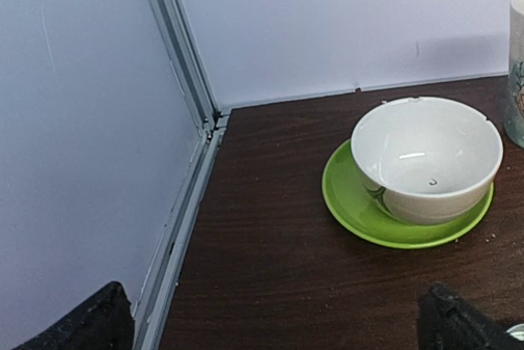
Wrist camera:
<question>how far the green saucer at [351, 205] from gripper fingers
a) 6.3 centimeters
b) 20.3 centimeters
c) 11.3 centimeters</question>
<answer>b</answer>
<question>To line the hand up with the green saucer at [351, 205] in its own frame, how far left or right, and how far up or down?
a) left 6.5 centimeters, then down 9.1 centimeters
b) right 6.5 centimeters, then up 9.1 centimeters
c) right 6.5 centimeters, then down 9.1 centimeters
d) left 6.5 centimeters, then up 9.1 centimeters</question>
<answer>c</answer>
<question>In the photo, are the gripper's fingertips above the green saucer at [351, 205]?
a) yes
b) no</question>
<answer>b</answer>
